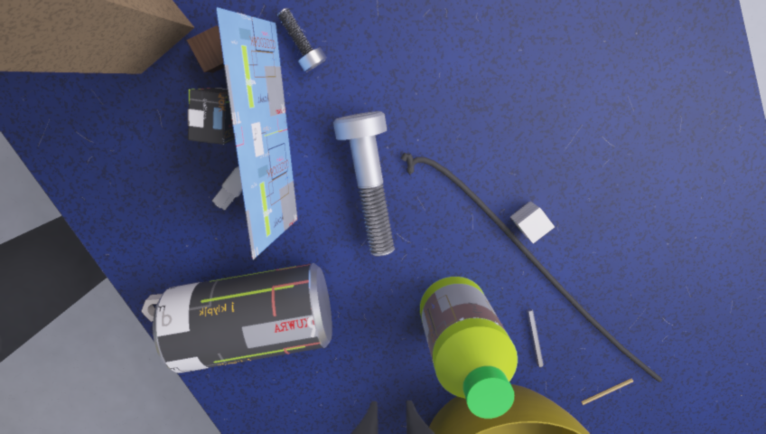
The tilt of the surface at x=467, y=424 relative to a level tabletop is 85°.
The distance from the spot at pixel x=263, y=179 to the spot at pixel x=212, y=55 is 9.3 centimeters.
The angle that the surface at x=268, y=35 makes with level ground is 78°.
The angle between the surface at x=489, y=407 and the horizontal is 0°.
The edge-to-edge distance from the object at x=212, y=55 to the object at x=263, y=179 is 1.0 centimeters.
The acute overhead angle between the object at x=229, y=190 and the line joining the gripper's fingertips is 48°.
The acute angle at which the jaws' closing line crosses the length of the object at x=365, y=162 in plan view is 82°.
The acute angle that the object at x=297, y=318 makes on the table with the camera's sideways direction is 9°.
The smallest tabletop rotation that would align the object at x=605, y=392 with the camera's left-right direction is 28°.
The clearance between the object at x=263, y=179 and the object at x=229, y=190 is 1.0 centimeters.
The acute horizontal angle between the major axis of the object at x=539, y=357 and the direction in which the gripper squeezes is 77°.
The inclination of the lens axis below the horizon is 73°.
